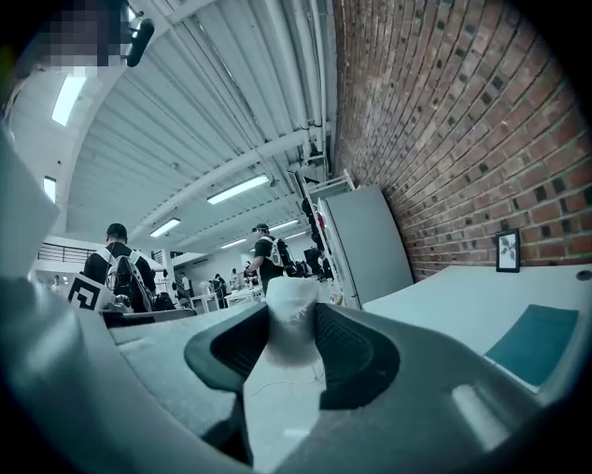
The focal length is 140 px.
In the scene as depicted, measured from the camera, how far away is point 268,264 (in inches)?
71.14

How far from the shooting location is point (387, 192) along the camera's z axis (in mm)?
1081

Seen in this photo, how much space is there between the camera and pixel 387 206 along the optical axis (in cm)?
105.1

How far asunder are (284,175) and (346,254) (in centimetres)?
243.3

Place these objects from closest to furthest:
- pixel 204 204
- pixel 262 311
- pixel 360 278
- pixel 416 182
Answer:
pixel 262 311, pixel 416 182, pixel 360 278, pixel 204 204

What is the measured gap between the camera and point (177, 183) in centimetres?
201.8

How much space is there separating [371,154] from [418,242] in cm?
85.1

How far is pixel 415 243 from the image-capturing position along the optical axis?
89.8 centimetres

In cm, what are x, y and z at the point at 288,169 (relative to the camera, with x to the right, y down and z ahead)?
(-14.4, -124.0, 246.0)

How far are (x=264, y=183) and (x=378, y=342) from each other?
3250mm

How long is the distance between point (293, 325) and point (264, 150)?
2324 millimetres

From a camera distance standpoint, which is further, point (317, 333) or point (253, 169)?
point (253, 169)

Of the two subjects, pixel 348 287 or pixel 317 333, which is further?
pixel 348 287

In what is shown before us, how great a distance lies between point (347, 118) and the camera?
115.7 cm

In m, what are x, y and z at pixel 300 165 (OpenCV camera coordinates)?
(0.080, -1.299, 2.429)

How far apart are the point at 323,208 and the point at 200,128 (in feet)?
6.123

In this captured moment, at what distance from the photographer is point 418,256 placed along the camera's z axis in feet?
2.933

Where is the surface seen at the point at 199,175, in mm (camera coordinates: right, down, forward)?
(-1687, -1081, 2072)

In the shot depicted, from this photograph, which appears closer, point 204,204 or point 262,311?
point 262,311

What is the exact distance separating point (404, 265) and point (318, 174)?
221.6cm

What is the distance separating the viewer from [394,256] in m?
0.992

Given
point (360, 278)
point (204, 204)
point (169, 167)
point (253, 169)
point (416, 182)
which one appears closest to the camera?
point (416, 182)

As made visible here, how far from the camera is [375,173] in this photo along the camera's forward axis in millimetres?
1154
